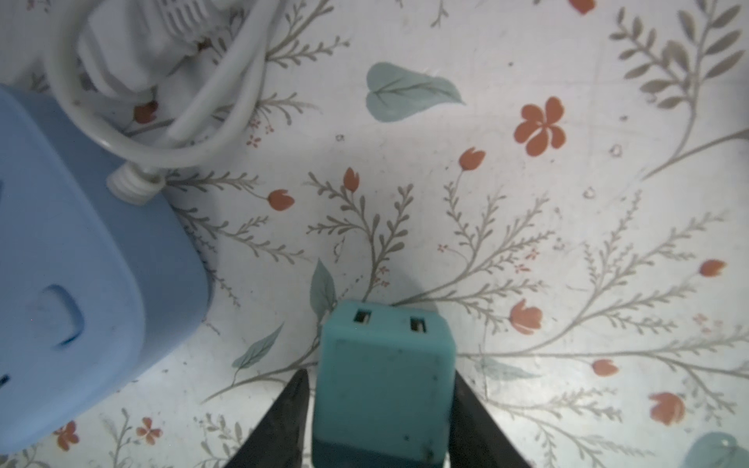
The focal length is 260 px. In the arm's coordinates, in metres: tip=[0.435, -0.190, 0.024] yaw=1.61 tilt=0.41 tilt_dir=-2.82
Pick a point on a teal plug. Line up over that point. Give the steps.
Teal plug: at (385, 380)
Going straight down, the gripper lands at: (373, 386)
Error right in the image ≈ 0.007 m
Error up in the image ≈ 0.015 m
Image right, in the arm's axes = (cos(yaw), sin(yaw)) = (cos(1.61), sin(1.61)) = (-0.039, 0.999)
Image up, in the arm's axes = (-sin(yaw), cos(yaw)) = (-0.999, -0.039)
Move = error right · image right + error up · image up = 0.007 · (-0.039, 0.999) + 0.015 · (-0.999, -0.039) = (-0.015, 0.006) m
New position = tip + move = (0.435, -0.190) + (-0.015, 0.006) = (0.420, -0.184) m
Distance to move = √((-0.015)² + 0.006²) = 0.016 m
Lined up before the move (within 0.02 m)? 0.016 < 0.02, so yes
